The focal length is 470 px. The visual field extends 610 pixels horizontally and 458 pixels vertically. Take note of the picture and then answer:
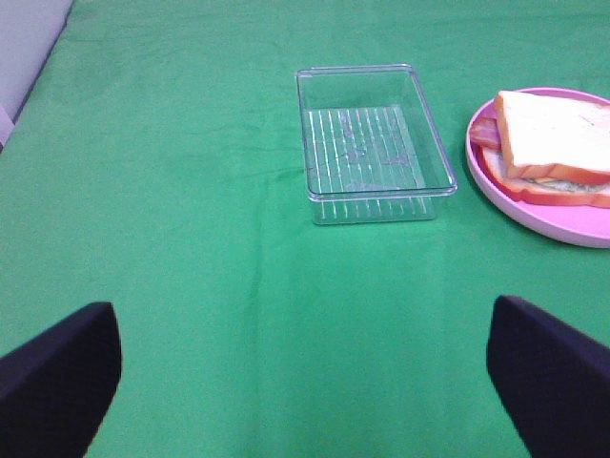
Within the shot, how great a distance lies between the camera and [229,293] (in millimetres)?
401

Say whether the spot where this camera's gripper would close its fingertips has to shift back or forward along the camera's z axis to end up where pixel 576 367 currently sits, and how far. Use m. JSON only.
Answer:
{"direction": "back", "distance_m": 0.033}

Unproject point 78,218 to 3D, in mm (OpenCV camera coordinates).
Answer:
(-214, 10, 453)

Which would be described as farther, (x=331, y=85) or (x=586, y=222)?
(x=331, y=85)

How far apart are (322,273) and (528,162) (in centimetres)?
22.0

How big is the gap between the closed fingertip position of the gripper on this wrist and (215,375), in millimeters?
263

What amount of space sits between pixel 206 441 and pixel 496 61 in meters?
0.562

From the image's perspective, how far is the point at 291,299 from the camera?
0.398 meters

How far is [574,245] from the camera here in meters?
0.434

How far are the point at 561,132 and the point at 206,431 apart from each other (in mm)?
435

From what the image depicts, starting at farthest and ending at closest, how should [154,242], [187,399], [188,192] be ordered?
1. [188,192]
2. [154,242]
3. [187,399]

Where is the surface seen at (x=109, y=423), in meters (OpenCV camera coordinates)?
(-0.137, 0.152, 0.336)

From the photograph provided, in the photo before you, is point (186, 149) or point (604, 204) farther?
point (186, 149)

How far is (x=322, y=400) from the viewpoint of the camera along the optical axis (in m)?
0.346

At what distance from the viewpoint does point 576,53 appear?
635 mm

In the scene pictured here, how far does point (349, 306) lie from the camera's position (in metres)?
0.393

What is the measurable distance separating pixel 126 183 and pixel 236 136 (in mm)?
128

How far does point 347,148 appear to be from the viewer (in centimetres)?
51.7

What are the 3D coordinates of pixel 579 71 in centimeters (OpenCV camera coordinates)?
(35.6, -17.6, 61.1)

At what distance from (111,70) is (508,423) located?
1.897ft

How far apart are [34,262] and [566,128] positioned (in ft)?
1.739

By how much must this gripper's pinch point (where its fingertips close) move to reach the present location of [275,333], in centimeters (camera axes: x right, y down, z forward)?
(-2.2, 6.9, 25.8)

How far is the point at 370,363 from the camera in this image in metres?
0.363

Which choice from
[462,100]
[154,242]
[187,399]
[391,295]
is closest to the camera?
[187,399]

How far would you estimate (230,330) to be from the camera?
380 millimetres

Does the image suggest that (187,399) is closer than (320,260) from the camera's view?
Yes

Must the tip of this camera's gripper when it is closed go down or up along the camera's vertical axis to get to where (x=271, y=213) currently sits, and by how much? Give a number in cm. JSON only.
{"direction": "up", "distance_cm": 2.7}
